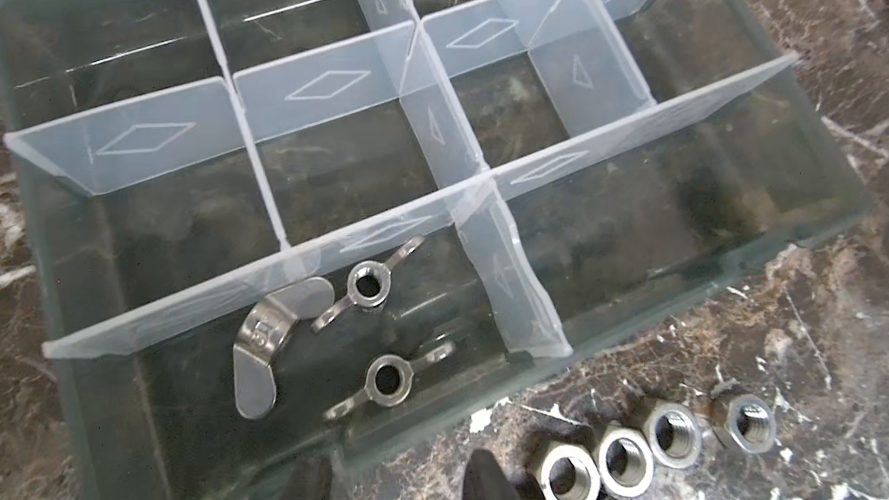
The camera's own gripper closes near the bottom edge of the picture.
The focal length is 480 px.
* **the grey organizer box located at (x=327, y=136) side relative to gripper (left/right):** left
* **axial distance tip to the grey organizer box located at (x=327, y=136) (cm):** 15.4
